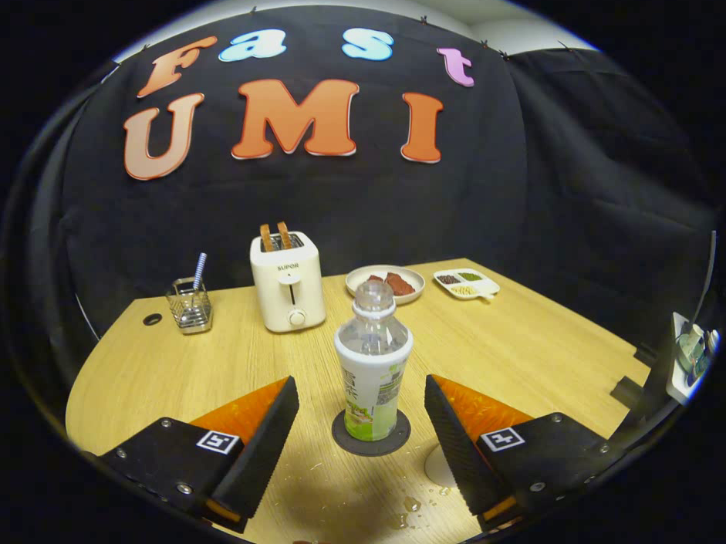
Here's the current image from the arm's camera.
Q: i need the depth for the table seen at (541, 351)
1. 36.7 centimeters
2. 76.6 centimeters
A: 1
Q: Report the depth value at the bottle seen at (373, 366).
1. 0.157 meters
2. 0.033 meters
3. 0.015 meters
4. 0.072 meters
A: 1
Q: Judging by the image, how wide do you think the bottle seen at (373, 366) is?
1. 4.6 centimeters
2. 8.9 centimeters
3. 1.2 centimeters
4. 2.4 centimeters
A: 1
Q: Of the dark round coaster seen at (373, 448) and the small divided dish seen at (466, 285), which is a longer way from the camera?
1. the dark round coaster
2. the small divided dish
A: 2
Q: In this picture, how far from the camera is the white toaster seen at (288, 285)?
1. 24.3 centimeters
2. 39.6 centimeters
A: 2
